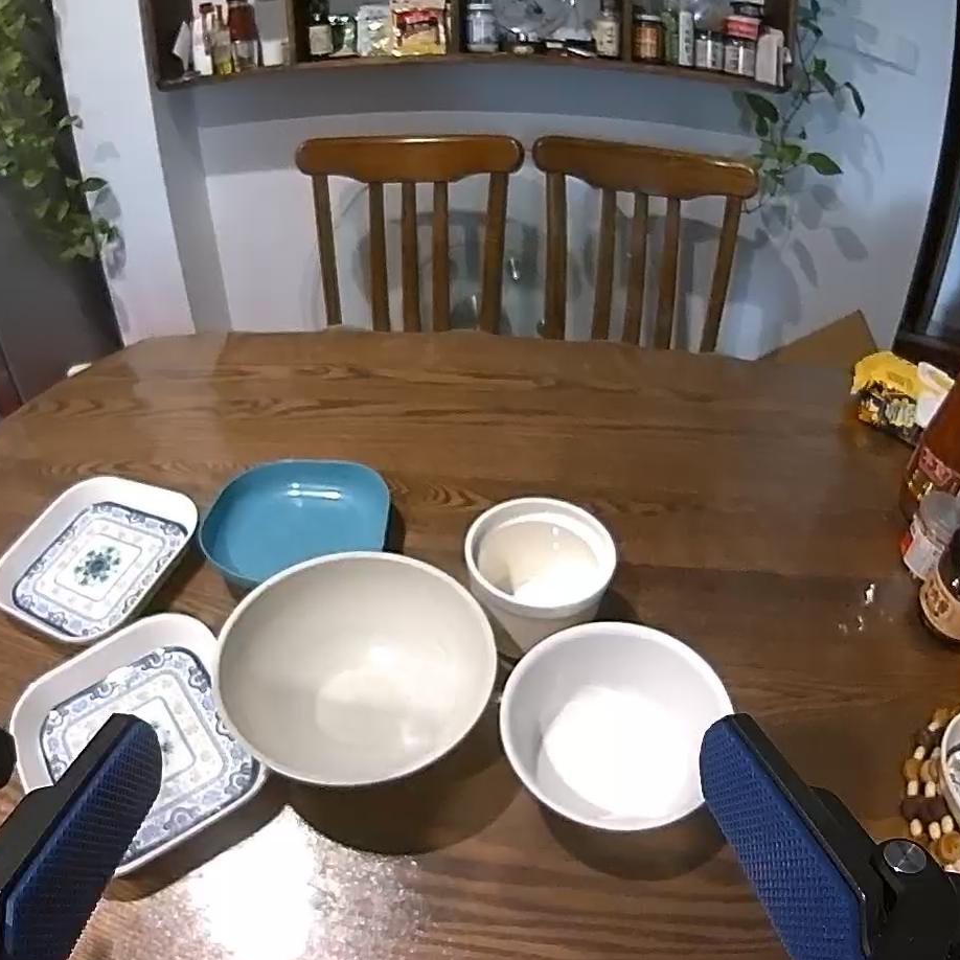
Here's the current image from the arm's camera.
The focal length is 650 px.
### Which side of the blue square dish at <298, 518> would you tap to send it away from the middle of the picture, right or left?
right

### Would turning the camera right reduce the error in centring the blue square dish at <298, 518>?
no

